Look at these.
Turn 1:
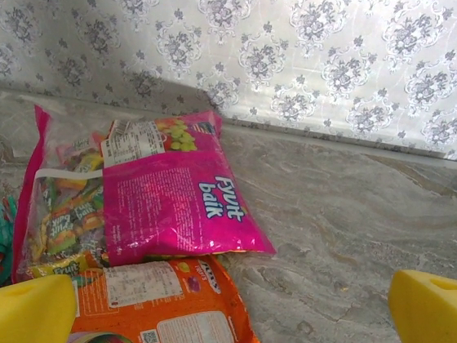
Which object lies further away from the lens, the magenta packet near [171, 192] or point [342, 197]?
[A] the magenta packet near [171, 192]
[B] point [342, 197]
B
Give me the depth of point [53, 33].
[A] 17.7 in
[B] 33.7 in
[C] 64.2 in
A
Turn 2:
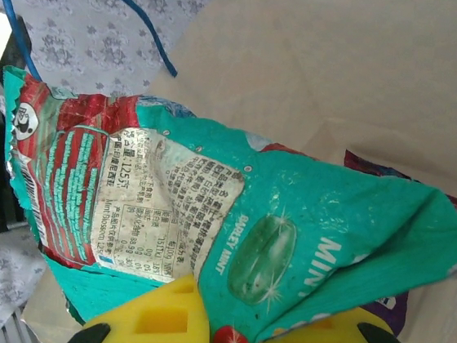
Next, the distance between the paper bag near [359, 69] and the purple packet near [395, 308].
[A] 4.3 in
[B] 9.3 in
B
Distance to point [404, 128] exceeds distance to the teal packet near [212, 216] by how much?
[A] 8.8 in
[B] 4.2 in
A
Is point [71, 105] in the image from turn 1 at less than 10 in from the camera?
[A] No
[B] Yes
A
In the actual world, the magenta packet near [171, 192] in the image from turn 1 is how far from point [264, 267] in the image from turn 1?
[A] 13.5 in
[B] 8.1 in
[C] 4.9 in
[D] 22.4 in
C
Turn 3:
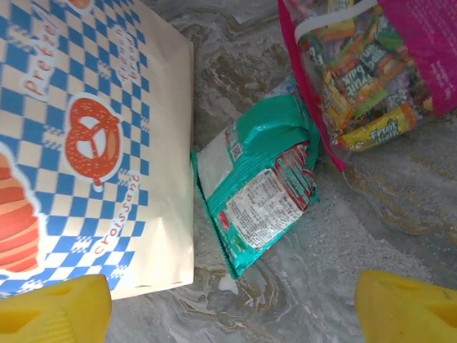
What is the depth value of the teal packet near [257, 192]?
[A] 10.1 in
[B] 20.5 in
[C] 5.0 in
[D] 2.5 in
A
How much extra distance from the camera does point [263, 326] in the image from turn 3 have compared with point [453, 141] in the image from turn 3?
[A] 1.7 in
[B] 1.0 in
A
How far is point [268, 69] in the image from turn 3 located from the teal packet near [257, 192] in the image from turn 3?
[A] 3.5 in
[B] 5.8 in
B
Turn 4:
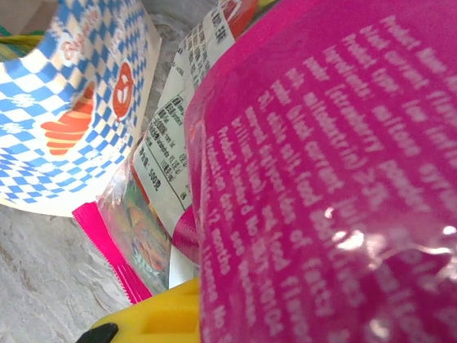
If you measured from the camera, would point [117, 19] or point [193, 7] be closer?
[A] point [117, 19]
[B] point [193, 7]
A
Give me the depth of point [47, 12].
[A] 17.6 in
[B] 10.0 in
A
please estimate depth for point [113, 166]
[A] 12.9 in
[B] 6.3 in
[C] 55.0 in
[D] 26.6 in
A
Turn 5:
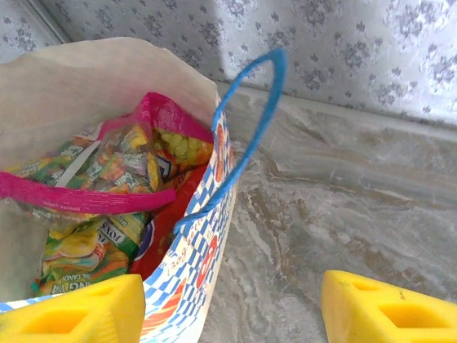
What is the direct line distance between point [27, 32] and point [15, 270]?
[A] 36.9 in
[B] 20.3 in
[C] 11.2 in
B
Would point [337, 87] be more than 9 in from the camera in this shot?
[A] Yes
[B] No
A
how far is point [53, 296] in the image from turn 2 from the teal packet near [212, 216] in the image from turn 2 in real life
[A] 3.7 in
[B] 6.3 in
B
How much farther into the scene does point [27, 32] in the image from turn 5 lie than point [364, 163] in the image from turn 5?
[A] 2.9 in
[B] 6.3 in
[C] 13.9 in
B
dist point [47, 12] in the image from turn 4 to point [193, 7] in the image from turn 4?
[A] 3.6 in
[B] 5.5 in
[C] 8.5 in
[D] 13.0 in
C
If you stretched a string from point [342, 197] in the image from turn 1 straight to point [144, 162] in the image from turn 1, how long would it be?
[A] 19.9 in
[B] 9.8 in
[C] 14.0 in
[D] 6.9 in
B
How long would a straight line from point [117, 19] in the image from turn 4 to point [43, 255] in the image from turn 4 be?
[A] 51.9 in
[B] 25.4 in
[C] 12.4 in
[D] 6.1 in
C
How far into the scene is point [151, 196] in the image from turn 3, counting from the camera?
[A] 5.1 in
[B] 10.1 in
B
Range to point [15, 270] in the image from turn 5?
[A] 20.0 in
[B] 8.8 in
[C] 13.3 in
C
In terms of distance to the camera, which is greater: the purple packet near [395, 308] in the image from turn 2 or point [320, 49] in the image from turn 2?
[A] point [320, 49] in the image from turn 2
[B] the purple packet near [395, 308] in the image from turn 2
B
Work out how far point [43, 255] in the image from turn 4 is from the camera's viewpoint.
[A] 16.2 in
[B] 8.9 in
A
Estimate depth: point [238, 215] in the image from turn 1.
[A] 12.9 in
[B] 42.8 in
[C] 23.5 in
A
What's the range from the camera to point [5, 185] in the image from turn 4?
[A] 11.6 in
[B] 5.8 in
A
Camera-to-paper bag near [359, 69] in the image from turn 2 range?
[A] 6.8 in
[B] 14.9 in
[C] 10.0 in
C
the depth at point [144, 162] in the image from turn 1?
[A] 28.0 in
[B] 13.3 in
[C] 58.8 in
B
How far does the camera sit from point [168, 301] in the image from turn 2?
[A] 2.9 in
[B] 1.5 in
A
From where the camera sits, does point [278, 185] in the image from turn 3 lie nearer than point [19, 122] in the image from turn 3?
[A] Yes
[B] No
B
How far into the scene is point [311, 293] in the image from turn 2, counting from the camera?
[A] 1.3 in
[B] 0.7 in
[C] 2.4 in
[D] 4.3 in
C
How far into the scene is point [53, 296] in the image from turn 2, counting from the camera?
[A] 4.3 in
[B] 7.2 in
B
